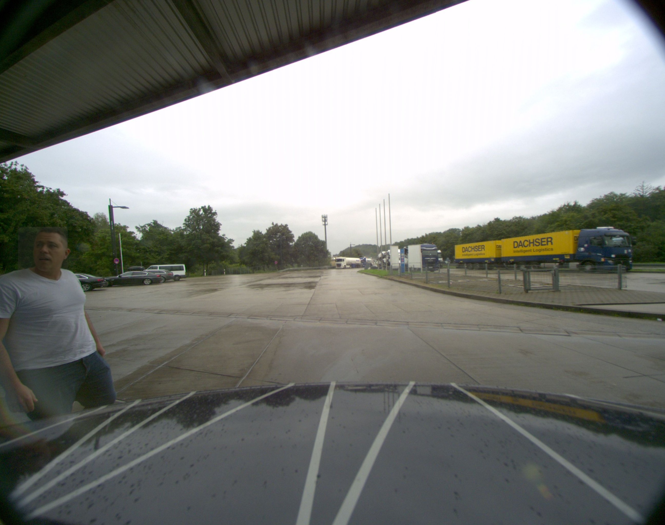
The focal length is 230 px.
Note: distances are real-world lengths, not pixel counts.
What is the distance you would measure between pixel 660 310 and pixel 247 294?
15.4 metres

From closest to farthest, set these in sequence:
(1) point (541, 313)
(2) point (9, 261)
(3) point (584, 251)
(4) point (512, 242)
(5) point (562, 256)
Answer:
(2) point (9, 261) → (1) point (541, 313) → (3) point (584, 251) → (5) point (562, 256) → (4) point (512, 242)

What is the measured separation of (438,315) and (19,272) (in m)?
7.57

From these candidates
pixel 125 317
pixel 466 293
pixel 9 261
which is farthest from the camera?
pixel 466 293

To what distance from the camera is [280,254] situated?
60.0m

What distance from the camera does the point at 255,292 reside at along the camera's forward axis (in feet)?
46.3

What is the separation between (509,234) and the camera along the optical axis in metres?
47.2

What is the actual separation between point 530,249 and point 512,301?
23.7 m

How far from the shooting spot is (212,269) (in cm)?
5624

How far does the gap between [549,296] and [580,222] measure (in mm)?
41826

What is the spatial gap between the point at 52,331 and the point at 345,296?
10278mm

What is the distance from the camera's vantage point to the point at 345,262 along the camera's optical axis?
69.3m

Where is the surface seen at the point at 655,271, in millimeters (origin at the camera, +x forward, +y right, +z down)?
(18822, 25955, 514)

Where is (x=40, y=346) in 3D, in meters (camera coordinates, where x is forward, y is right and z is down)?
(1.42, -1.78, 0.49)

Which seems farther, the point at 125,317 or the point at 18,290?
the point at 125,317

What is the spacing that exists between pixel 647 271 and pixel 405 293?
77.3ft

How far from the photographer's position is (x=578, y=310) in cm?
637

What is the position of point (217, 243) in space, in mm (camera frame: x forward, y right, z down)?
(43009, -21330, -3902)

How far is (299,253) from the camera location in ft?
201

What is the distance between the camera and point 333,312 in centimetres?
773

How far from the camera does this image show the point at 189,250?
40.1 metres

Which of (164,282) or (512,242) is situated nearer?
(164,282)

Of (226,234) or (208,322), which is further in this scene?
(226,234)
